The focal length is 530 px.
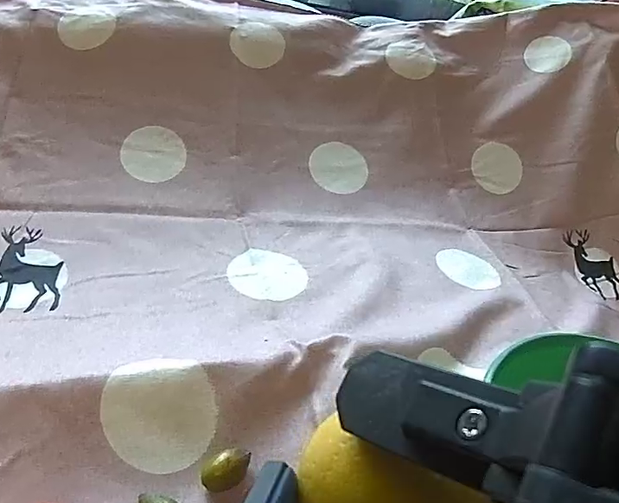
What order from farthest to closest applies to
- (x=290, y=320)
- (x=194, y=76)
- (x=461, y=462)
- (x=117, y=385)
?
(x=194, y=76) → (x=290, y=320) → (x=117, y=385) → (x=461, y=462)

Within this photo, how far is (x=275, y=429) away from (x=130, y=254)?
204 millimetres

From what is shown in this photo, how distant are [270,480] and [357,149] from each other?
505 mm

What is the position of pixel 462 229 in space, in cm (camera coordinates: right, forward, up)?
(16.1, 55.0, 2.6)

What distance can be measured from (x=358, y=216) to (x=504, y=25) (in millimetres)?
376

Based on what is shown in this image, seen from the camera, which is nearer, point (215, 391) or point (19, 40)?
point (215, 391)

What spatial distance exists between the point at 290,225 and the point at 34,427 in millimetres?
302

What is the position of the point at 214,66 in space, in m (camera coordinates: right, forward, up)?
(-0.108, 0.547, 0.201)

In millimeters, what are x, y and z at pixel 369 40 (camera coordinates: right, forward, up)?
(65, 635, 270)

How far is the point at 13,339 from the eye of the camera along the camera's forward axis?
0.302 m

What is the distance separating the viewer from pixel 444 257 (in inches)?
19.41

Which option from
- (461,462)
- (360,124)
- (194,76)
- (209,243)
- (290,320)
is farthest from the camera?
(360,124)

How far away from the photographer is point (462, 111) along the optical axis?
620mm

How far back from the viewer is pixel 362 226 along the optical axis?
51.3 cm

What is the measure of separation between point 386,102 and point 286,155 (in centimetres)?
14.8

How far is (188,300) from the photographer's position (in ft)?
1.251

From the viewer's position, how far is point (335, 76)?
1.971 feet

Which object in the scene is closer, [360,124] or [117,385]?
[117,385]

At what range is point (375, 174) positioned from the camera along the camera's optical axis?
57.0cm

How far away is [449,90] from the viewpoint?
622mm

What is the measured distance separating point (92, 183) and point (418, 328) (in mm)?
312

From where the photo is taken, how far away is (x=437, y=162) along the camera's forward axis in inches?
23.43

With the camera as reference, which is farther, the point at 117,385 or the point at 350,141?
the point at 350,141
